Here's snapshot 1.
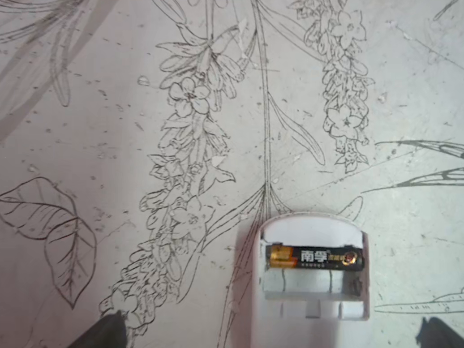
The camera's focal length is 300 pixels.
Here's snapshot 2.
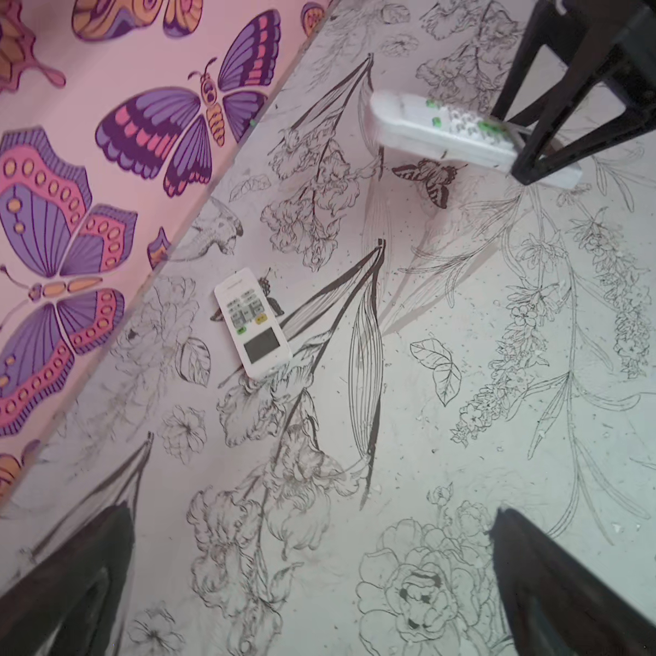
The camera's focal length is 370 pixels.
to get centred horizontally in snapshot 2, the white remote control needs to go left.
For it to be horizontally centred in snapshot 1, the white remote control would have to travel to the left.
